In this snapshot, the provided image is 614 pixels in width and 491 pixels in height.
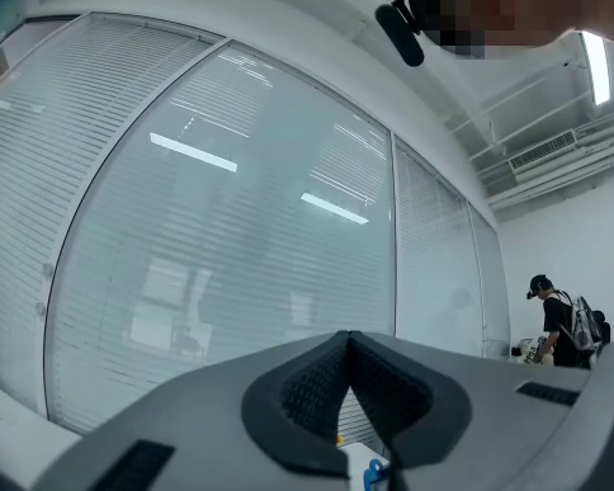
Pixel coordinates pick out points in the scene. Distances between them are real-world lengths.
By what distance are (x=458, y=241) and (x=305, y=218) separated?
1.14 meters

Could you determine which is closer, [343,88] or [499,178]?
[343,88]

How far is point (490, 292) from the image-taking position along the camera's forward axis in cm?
117.8

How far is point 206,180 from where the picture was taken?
1.664ft

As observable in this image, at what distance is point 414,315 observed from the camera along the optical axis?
0.70 metres

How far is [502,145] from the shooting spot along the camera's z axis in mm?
1435

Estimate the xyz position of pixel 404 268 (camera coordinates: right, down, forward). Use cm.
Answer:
(40.9, 10.1, 74.2)

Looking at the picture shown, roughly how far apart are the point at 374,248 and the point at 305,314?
368 millimetres

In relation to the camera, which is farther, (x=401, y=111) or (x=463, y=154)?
(x=463, y=154)

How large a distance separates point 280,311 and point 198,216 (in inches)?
13.00

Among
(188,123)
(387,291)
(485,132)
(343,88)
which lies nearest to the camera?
(188,123)

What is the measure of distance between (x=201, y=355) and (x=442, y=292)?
1.05 meters

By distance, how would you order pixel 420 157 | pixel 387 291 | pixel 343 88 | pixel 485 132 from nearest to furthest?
1. pixel 387 291
2. pixel 343 88
3. pixel 420 157
4. pixel 485 132

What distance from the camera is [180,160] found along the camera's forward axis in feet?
1.59

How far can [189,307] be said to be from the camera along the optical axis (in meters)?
0.43

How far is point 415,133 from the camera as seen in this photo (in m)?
1.17

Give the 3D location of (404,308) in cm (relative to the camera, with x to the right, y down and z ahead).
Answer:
(38.1, 26.2, 68.6)

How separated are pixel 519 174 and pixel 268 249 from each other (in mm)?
2761

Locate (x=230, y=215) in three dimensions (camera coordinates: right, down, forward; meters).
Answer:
(-0.211, -0.081, 0.519)

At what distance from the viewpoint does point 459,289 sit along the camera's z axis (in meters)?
0.93

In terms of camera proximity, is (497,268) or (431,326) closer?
(431,326)

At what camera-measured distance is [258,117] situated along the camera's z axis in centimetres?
62.5

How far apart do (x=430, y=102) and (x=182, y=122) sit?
2.35 meters
